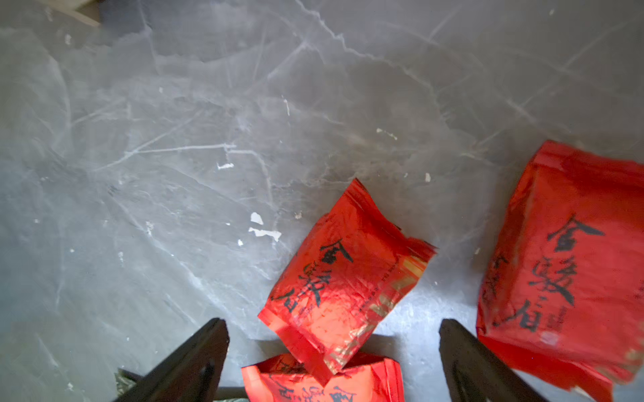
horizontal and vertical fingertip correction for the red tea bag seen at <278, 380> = Left 0.033 m; down 0.069 m.
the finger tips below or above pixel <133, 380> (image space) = Above.
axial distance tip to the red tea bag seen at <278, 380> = 0.018 m.
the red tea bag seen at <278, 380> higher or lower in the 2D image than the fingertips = Lower.
